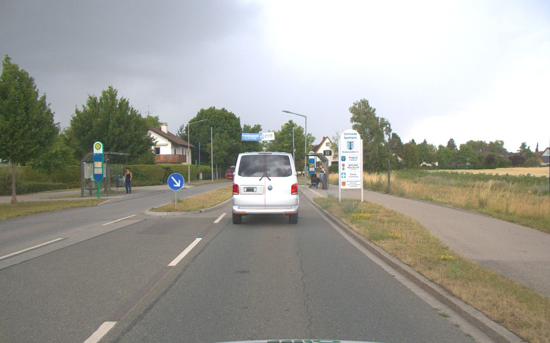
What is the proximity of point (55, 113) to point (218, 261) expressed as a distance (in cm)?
1913

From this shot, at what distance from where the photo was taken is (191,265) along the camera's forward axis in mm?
7418

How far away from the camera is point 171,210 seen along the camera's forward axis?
15770mm

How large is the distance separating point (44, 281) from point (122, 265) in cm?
121

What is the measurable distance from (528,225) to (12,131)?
834 inches

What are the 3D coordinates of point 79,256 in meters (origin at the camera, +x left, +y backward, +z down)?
(3.55, -8.20, 1.49)

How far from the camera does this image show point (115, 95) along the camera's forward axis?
33026 mm

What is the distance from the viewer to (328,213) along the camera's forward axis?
1506 cm

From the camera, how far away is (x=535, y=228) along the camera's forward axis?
11420 mm

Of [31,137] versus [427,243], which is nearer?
[427,243]

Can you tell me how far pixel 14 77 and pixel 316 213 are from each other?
1624cm

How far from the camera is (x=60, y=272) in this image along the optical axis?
6942 mm

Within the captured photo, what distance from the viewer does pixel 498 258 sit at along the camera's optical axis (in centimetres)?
763

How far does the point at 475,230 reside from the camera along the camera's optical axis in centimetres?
1090

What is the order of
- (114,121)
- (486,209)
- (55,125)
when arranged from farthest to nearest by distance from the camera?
(114,121)
(55,125)
(486,209)

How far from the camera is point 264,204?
39.8 ft

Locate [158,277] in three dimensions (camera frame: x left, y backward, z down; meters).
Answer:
(1.70, -6.53, 1.46)

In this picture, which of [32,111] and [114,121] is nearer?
[32,111]

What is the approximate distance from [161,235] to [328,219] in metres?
5.31

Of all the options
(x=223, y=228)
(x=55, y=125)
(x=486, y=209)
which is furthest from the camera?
(x=55, y=125)

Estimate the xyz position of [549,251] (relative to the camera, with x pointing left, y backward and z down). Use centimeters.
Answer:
(-487, -835, 143)

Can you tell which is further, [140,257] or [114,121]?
[114,121]

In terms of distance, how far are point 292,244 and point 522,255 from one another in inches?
166
